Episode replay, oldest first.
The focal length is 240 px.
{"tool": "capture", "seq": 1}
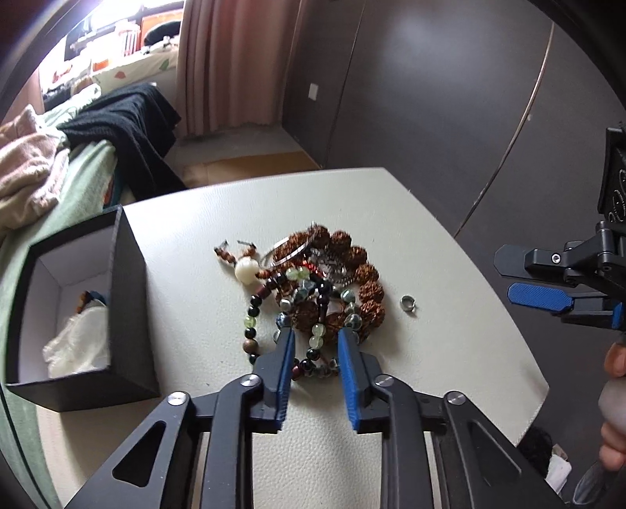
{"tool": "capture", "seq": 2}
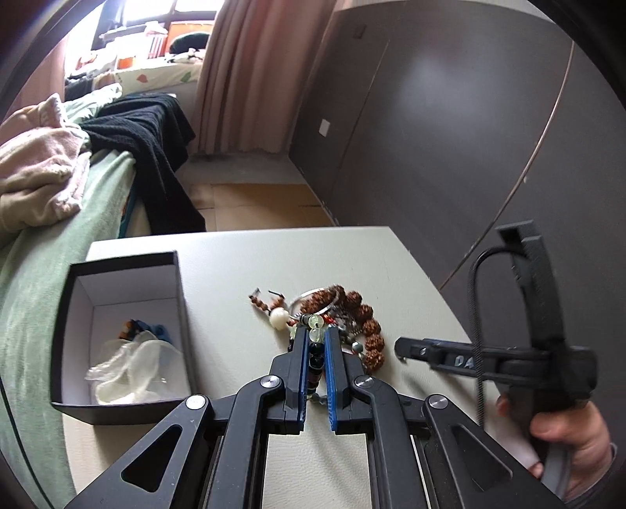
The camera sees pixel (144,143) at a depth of 0.424m.
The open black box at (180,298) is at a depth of 0.153m.
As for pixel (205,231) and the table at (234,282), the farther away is pixel (205,231).
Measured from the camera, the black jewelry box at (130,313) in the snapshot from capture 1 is 0.107m away.
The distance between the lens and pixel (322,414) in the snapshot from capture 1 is 0.125m.
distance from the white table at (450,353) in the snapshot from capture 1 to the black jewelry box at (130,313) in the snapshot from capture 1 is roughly 0.224m
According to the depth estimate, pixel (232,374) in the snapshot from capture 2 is 0.171m from the camera.
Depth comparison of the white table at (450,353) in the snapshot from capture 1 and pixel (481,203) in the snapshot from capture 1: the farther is pixel (481,203) in the snapshot from capture 1.
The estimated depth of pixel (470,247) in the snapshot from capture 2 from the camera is 0.560m.
